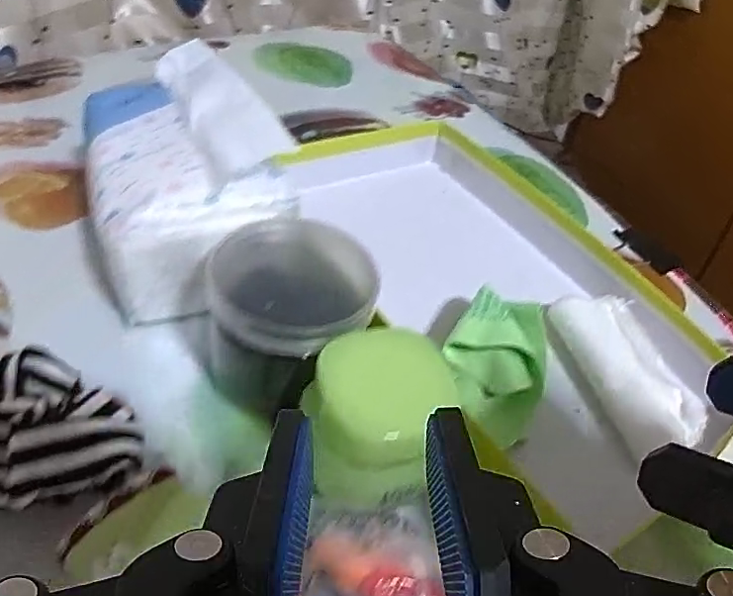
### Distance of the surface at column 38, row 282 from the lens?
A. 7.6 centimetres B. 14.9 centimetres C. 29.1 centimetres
C.

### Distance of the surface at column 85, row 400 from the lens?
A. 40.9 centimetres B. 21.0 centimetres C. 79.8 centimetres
B.

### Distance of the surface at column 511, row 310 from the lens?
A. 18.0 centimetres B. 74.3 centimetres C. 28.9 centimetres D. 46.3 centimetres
C.

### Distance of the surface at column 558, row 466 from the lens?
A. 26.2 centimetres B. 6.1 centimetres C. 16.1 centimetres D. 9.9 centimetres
A.

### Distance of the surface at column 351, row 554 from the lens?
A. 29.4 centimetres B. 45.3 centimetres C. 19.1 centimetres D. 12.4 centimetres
C.

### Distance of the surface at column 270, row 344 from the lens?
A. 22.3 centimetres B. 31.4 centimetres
A.

